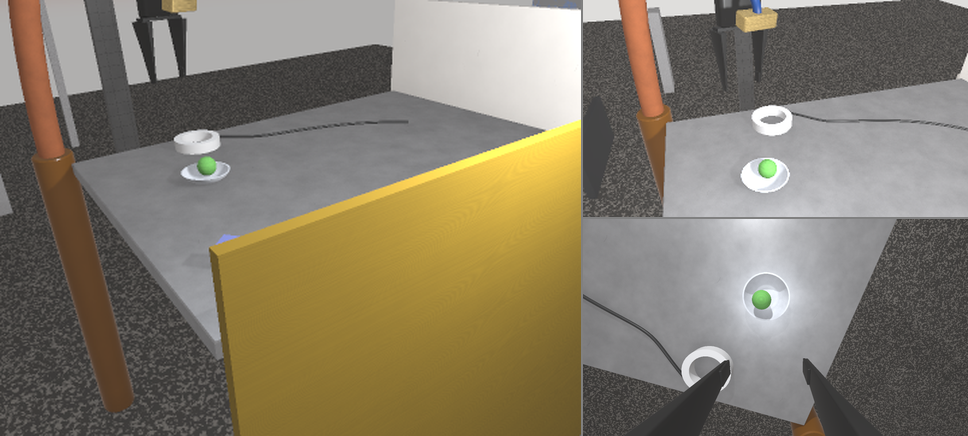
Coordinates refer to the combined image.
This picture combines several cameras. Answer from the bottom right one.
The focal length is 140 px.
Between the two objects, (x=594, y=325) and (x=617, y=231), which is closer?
(x=617, y=231)

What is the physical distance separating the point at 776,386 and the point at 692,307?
27.4cm

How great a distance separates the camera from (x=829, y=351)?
1.135 ft

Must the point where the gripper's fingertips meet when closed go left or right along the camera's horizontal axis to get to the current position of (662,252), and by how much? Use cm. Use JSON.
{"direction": "left", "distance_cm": 22.3}

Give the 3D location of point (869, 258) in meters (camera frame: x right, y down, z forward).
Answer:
(0.206, -0.152, 0.312)

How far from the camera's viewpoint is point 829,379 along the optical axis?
3.969 ft

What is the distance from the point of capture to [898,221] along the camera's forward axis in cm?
101.5

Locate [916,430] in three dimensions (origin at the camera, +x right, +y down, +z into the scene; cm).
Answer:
(134.5, 98.3, 134.7)

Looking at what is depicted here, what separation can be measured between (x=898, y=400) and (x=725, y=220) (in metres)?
1.800

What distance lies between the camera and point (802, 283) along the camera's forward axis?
31.4 cm

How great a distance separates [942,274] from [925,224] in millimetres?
404

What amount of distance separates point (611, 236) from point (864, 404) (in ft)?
5.691

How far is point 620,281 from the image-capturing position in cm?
29.6

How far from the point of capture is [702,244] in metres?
0.291

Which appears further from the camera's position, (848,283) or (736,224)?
(848,283)

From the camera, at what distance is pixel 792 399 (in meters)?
0.364

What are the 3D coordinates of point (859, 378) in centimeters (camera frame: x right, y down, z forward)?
(72.6, 43.6, 122.0)

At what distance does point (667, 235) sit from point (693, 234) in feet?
0.165

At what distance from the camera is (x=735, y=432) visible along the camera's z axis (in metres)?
1.258

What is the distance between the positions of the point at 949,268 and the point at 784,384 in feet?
5.333

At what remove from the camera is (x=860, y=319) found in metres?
1.130

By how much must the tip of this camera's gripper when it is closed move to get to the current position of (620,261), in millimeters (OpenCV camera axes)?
(-309, -173, 154)

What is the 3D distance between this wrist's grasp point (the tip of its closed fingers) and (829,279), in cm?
26.4
